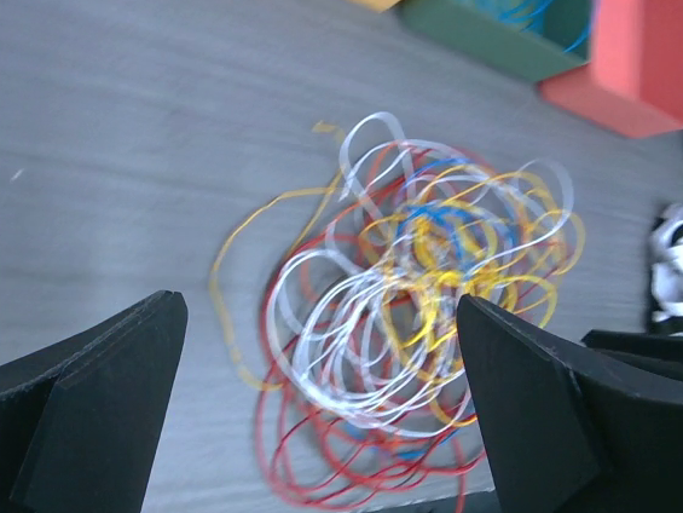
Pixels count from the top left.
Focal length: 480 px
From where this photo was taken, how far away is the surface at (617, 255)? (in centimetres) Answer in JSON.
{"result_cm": 55.0}
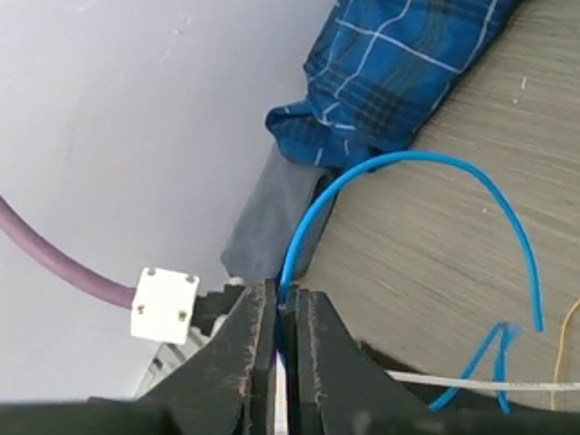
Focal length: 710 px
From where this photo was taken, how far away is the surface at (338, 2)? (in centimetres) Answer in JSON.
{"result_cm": 82.1}
